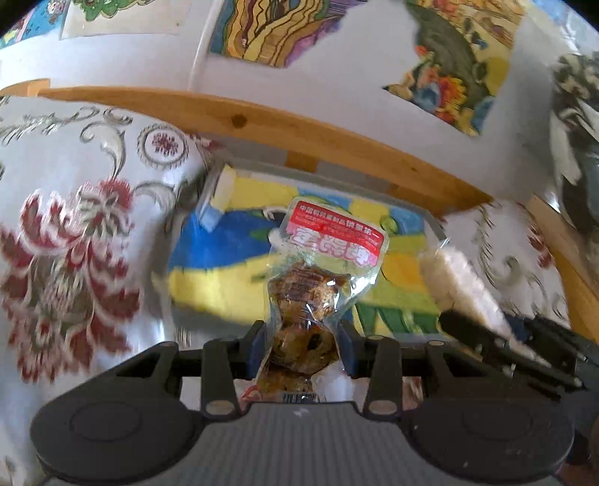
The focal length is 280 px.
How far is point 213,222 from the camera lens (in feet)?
0.971

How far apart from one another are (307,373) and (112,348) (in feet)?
0.562

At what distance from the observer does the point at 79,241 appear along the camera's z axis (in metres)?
0.185

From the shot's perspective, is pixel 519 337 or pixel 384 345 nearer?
pixel 384 345

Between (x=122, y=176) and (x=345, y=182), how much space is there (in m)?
0.315

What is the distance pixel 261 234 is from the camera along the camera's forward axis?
32.9 centimetres

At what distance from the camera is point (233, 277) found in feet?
0.901

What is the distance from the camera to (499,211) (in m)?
0.383

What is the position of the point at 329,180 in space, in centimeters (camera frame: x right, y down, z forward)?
(4.1, -12.0, 41.0)

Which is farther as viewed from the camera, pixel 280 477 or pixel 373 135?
pixel 373 135

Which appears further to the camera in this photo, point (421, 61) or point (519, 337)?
point (421, 61)

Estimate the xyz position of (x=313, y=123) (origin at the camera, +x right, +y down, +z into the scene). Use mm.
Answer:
(16, -195, 366)

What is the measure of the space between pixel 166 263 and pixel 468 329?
26.1 cm

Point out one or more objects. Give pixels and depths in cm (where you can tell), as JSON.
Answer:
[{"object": "clear tray", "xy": [210, 194]}, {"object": "wooden rail", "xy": [300, 131], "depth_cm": 37.1}, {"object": "bar", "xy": [457, 284], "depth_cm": 16.3}]

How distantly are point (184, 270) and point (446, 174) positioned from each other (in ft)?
1.458

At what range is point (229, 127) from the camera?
1.159ft

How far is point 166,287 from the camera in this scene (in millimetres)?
205

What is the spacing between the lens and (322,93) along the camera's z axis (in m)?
0.397
